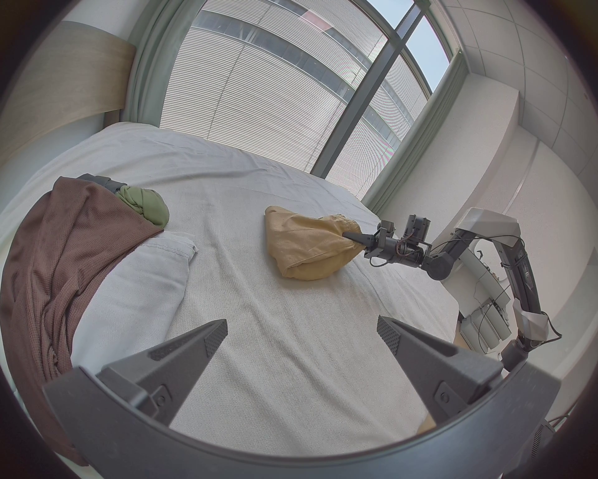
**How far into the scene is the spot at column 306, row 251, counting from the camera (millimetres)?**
322 millimetres

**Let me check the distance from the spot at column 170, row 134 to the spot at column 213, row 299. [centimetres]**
94.8 centimetres

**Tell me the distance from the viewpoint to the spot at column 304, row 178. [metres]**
1.075 metres

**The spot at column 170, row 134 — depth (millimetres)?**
617 millimetres

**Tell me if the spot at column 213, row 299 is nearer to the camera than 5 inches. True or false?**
false

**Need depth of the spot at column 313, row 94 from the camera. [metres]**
0.982 metres

